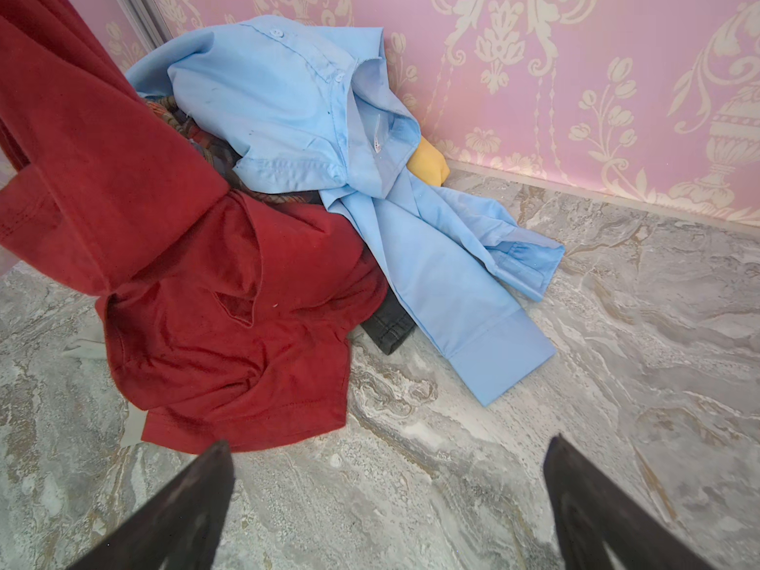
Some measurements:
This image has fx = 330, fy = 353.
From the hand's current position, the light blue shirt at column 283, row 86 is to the left.
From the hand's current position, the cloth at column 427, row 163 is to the right.
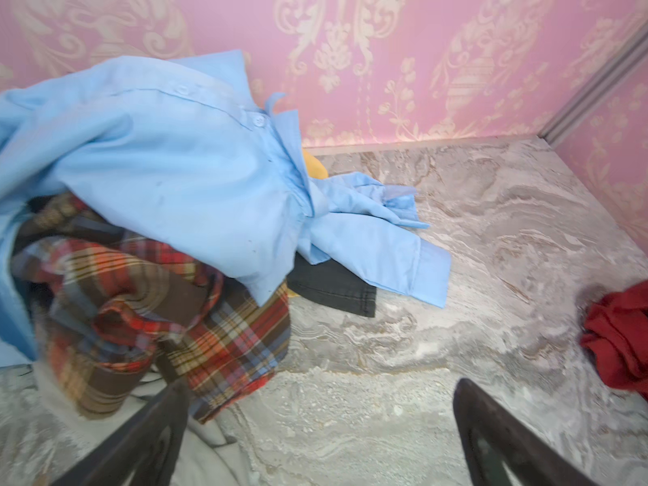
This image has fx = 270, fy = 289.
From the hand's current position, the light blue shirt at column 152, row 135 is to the left.
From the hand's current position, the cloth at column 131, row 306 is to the left.
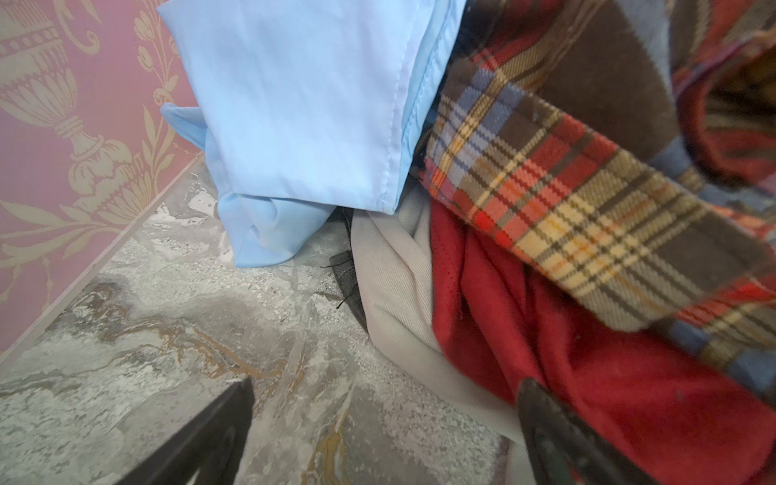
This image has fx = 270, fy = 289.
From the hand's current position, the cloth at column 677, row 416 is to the right.
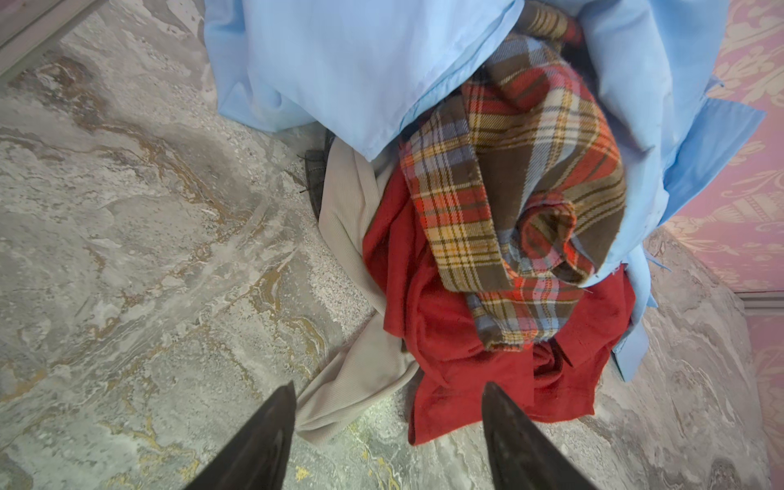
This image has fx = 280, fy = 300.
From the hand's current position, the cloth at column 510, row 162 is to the right.
